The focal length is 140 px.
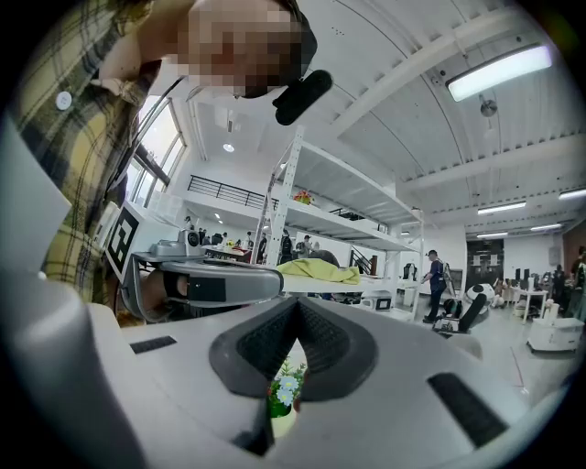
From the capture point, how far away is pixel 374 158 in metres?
1.970

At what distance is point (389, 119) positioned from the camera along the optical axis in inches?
48.40

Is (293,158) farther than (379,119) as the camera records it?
No

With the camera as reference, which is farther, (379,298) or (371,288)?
(379,298)

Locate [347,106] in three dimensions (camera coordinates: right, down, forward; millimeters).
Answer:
(612, -1468, 1268)

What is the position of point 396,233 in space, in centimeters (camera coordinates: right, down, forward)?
(161.4, 5.9, 192.9)

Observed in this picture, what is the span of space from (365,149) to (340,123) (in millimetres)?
679

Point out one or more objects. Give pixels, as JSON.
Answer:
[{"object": "potted flower", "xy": [286, 388]}]

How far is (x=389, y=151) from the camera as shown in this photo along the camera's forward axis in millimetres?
1722

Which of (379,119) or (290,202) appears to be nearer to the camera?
(290,202)

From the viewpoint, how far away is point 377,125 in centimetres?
138.6

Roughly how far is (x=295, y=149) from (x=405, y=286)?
159.8cm

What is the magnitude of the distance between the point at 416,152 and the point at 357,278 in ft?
7.008

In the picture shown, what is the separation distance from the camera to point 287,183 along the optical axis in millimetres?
718

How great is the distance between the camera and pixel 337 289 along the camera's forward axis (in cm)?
78.5

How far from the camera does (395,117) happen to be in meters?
1.175

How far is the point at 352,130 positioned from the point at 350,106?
40.5cm

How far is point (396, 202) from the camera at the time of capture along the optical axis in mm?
1251
